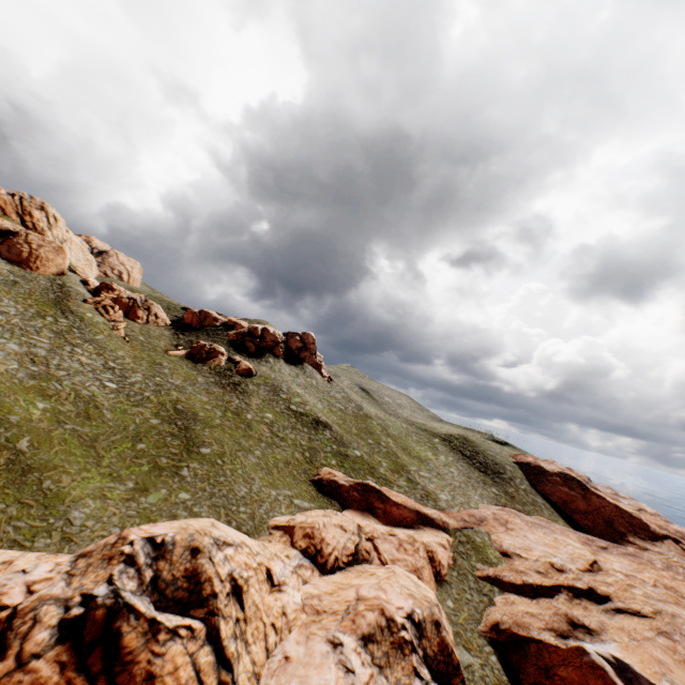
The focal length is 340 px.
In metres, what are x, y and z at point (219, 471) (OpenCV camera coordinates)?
(-12.72, 13.39, 35.56)

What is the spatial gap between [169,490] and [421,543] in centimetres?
2539

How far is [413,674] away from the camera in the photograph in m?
19.9

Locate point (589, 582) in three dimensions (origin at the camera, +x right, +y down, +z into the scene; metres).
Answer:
(26.16, 25.48, 36.31)

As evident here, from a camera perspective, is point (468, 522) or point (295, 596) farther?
point (468, 522)

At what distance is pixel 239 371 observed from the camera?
57.8 meters

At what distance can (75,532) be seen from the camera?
78.0 ft

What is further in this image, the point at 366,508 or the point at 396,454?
the point at 396,454

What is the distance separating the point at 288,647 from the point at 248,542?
253 inches

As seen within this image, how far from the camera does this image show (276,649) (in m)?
20.9

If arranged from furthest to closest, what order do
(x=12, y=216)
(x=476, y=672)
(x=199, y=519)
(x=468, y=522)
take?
(x=12, y=216)
(x=468, y=522)
(x=476, y=672)
(x=199, y=519)

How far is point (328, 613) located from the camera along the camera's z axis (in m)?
23.5

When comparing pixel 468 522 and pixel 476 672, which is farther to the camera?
pixel 468 522

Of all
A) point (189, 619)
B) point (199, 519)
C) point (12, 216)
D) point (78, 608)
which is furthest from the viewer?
point (12, 216)

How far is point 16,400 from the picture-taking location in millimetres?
30844

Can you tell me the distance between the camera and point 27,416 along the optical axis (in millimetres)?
30078

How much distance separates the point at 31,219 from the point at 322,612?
8750 centimetres

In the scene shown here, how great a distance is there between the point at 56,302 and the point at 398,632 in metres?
57.0

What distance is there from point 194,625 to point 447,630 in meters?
17.6

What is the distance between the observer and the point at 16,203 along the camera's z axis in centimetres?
6781

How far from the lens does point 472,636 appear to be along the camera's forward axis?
98.2 ft

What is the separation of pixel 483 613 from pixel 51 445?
138 feet

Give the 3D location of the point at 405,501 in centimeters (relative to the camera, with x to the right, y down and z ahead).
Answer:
(790, 2006, 4322)
